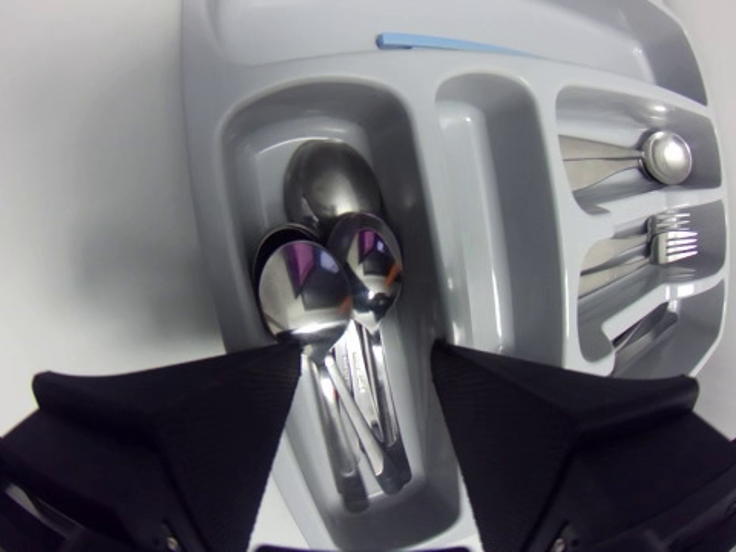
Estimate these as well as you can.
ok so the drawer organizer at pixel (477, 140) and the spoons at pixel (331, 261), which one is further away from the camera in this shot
drawer organizer
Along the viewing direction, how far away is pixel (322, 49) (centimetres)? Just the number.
12.1
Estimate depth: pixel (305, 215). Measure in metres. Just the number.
0.117
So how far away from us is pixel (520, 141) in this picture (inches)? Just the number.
4.6
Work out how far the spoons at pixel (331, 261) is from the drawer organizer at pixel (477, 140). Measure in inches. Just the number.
3.2
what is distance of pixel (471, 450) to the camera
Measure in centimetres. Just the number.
8.2
